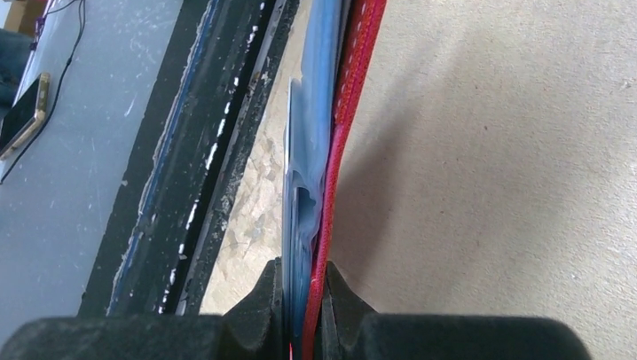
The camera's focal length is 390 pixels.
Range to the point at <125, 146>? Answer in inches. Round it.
14 inches.

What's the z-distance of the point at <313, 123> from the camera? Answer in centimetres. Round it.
9 centimetres.

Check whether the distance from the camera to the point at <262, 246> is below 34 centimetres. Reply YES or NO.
YES.

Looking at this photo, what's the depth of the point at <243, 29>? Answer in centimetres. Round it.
29 centimetres.

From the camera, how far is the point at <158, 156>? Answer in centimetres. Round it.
31 centimetres.

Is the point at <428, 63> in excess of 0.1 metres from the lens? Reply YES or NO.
YES.

